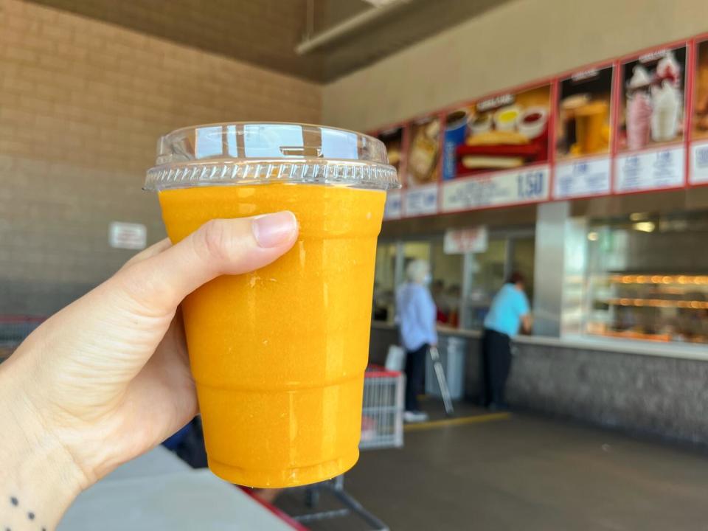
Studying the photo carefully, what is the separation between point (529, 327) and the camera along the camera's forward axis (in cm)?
737

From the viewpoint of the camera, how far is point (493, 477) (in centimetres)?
459

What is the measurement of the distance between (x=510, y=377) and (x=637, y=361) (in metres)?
1.62

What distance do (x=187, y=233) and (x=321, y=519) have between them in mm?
3365

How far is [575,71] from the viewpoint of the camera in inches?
260

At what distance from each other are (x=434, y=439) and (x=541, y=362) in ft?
6.72

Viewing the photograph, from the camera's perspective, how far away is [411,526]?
3.62 metres

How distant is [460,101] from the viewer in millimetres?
7973

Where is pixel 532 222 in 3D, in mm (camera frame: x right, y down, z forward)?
(2154, -520, 7172)

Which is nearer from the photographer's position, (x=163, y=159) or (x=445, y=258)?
(x=163, y=159)

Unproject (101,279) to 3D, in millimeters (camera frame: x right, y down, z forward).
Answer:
(-3497, 199, 8242)

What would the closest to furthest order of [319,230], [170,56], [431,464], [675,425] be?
[319,230]
[431,464]
[675,425]
[170,56]

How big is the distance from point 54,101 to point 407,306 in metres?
5.34

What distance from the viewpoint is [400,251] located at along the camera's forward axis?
9633mm

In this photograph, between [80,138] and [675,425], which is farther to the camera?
[80,138]

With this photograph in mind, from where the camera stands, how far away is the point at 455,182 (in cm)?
801

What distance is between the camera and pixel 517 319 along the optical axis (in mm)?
7125

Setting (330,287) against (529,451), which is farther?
(529,451)

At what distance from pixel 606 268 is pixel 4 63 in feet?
26.1

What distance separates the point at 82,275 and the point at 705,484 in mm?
7454

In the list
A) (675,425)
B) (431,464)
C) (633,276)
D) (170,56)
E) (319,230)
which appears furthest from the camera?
(170,56)

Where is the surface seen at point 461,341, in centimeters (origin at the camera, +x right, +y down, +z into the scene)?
(145, 103, 805)

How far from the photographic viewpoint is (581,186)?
21.4 feet
